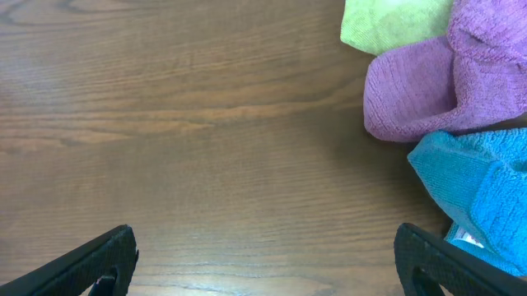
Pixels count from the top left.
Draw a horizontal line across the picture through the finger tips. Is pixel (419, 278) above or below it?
below
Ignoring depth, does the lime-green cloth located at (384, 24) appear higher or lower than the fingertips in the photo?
higher
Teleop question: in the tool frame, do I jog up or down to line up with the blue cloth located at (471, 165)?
down
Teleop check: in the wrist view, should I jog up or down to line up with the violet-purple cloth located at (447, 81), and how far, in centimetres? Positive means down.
-2.1
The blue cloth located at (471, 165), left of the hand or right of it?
right
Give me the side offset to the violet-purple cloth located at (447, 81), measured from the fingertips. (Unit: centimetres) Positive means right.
18.4
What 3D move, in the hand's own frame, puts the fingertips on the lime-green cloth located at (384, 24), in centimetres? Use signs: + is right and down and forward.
13.4, -7.3, 24.9
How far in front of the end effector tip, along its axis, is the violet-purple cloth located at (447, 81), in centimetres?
19.6
